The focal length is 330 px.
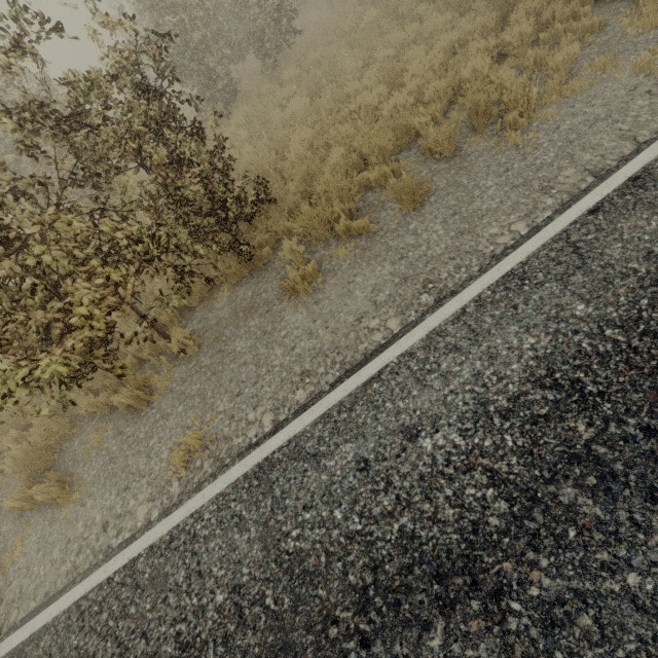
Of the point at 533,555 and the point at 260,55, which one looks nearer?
the point at 533,555

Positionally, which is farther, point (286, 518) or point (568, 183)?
point (568, 183)

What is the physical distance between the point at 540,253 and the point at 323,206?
3325 mm

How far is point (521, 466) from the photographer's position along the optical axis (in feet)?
8.54

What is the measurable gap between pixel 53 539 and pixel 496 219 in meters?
7.47

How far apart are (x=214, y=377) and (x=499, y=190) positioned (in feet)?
16.2

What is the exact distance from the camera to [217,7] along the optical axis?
1180 cm

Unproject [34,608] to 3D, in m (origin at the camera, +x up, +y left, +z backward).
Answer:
(-3.44, 3.63, -4.05)

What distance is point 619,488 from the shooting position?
2287 mm

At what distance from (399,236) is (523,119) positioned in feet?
8.43

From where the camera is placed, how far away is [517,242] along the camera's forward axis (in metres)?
3.94

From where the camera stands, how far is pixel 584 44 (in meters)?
5.61

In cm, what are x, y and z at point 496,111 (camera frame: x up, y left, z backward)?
(338, -260, -511)

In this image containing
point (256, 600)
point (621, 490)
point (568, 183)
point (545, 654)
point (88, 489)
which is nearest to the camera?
point (545, 654)

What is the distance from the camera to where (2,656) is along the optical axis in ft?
12.3

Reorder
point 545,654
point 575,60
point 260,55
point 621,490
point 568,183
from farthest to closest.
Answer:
1. point 260,55
2. point 575,60
3. point 568,183
4. point 621,490
5. point 545,654

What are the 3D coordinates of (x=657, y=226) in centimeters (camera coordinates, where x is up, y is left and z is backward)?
(100, -321, -321)

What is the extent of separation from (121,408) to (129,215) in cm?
297

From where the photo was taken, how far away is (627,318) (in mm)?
2869

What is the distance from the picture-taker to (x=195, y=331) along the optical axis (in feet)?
19.2

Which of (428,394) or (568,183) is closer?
(428,394)

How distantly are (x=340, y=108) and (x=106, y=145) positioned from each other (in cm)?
601

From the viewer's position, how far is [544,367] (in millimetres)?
2939
